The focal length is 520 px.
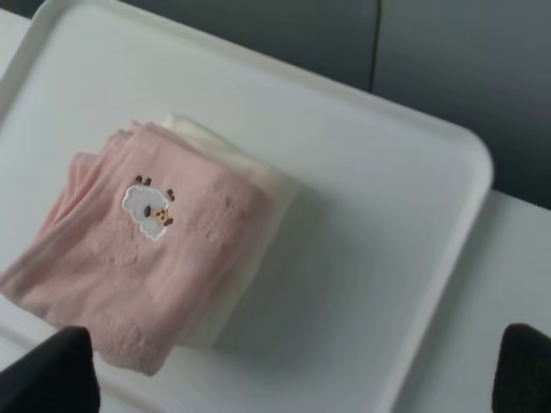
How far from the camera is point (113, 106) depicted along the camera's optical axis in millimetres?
425

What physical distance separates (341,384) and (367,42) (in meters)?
0.26

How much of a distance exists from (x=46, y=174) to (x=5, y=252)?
0.07m

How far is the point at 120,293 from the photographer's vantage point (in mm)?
318

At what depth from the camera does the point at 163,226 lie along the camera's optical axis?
0.32 meters

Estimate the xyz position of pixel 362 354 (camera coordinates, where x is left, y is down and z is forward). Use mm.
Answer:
(-60, 103, 371)

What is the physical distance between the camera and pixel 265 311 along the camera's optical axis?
38.4cm

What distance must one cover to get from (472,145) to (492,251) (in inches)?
3.07

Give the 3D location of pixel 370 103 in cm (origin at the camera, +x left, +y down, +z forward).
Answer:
(-7.1, -8.0, 39.9)

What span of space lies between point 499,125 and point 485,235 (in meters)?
0.11

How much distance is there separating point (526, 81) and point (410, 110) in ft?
0.27

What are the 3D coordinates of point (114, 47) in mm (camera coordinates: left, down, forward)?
(134, -132, 434)

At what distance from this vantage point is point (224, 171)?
1.038 ft

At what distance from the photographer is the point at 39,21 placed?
44.0 cm

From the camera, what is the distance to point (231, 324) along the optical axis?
0.39 m

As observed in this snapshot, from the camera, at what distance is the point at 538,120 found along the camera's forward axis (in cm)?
40.7

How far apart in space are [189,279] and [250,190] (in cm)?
6.4

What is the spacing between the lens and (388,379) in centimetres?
36.5

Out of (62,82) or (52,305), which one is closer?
(52,305)

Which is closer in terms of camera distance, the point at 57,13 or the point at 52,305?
the point at 52,305
